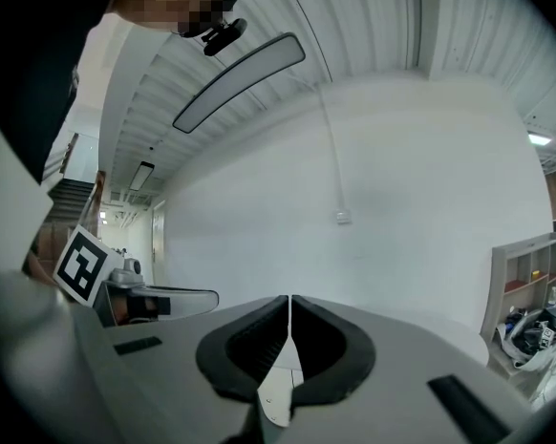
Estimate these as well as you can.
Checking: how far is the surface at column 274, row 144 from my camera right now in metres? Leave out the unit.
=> 1.22
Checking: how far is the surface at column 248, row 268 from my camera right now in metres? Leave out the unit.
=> 1.23
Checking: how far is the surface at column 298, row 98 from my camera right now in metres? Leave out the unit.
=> 1.15
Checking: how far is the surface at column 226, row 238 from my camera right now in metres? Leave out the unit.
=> 1.40
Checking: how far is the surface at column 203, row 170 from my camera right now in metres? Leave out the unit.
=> 1.78
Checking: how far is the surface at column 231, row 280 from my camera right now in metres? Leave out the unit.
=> 1.33
